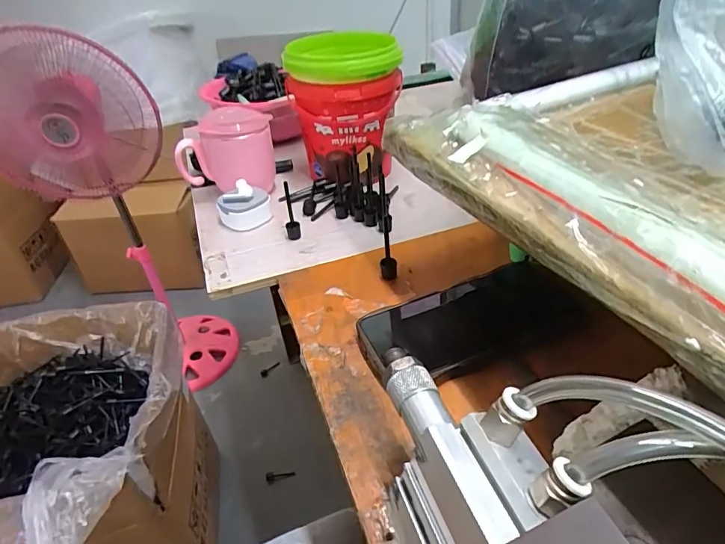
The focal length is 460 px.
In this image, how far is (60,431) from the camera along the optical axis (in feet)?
2.452

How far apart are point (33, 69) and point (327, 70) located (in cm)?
73.3

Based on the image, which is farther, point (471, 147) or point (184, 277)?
point (184, 277)

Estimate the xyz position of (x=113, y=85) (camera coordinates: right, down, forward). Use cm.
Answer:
(-48.7, -36.5, 90.5)

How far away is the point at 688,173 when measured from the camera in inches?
10.05

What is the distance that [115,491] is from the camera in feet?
1.847

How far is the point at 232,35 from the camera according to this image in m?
1.474

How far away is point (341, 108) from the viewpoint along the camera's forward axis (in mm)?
499

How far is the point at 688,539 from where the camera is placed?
0.185 meters

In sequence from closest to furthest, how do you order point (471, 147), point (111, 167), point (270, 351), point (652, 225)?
point (652, 225) → point (471, 147) → point (111, 167) → point (270, 351)

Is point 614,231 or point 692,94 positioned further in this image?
point 692,94

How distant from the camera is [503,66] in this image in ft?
1.417

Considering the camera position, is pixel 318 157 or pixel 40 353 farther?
pixel 40 353

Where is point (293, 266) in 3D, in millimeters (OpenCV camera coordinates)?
(-68, -6, 455)

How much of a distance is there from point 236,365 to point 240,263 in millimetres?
927

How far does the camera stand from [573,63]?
416 mm

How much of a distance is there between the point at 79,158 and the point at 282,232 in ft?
2.159

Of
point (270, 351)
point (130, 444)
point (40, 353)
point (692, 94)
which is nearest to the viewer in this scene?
point (692, 94)

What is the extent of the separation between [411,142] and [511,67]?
0.172 meters

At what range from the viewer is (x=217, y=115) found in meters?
0.535

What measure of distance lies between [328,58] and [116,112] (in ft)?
2.327

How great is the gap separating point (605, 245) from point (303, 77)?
396 millimetres

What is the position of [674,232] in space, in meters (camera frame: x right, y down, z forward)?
(0.123, -0.016, 0.183)
